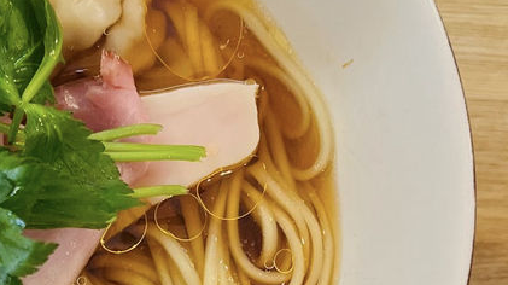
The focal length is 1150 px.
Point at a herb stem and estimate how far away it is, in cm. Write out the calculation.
Pixel: (152, 152)
Edge pixels: (106, 151), (204, 153)
Apparent size = √((204 - 106)² + (153 - 151)²) = 98 px
Physical size ≈ 2.0 cm
Depth = focal length · physical size / apparent size = 1150 · 2.0 / 98 = 23.5 cm
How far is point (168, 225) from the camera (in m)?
0.271
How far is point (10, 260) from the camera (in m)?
0.212
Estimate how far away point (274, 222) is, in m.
0.272
